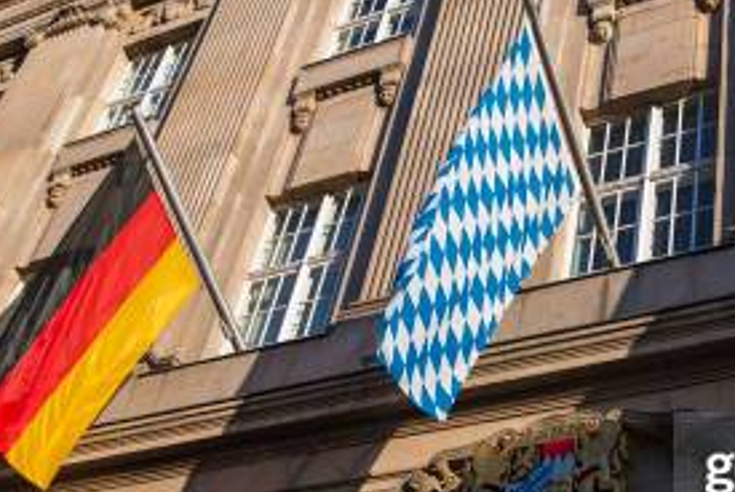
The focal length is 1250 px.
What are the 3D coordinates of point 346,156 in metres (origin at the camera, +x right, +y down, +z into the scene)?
(-0.27, -1.20, 17.15)

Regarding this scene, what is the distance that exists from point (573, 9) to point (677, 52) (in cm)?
201

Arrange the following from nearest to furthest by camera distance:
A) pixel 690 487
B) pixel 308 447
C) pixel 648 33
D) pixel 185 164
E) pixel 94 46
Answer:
pixel 690 487
pixel 308 447
pixel 648 33
pixel 185 164
pixel 94 46

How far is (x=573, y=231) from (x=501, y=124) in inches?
117

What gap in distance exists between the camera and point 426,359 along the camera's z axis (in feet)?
32.5

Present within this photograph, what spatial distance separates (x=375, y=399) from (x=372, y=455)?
547 mm

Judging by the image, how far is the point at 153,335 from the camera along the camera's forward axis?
44.6 ft

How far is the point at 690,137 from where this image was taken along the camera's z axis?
46.9 feet

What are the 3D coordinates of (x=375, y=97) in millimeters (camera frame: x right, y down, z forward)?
(132, -2066, 17786)

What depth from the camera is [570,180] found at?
11.8 metres

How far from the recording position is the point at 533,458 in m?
10.6

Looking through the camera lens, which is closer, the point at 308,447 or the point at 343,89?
the point at 308,447

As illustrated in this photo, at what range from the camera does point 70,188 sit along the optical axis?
2091cm

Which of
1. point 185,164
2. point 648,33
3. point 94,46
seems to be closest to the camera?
point 648,33

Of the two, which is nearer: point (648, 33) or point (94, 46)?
point (648, 33)

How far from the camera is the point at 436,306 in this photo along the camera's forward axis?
33.2 feet

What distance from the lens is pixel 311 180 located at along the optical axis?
1719cm

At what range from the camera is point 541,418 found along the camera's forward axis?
11.3m

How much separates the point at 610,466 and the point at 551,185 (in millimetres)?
2756

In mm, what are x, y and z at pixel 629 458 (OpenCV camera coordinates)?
(2147, 1747, 10085)

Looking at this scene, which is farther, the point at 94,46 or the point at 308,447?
the point at 94,46

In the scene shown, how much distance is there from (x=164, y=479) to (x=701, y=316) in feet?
20.5

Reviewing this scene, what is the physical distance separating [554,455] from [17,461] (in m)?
5.54
